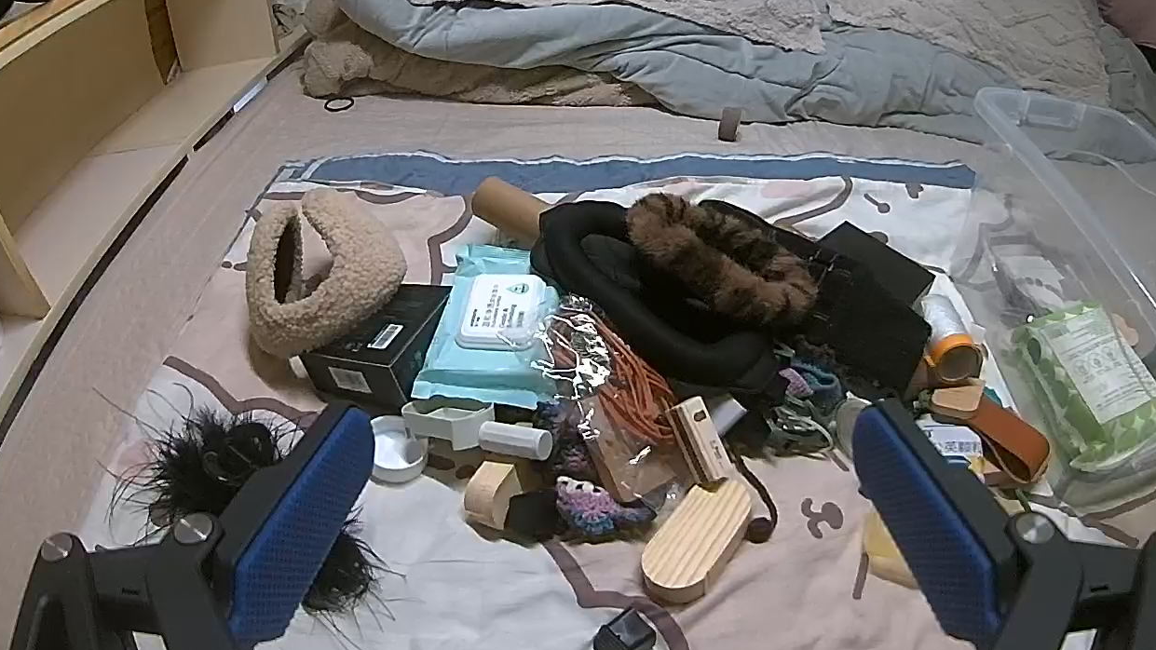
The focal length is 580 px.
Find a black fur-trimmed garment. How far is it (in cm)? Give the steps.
Location: (668, 228)
Edges: (633, 205), (809, 313)
Apparent size = √((809 − 633)² + (313 − 205)²) = 206 px
True size ≈ 14.9 cm
Distance from the camera = focal length × true size ÷ apparent size = 580 × 14.9 ÷ 206 = 42.0 cm
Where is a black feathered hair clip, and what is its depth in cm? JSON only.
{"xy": [207, 455], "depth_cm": 27.5}
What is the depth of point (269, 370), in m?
0.40
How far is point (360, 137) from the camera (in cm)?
73.8
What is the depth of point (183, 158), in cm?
65.1
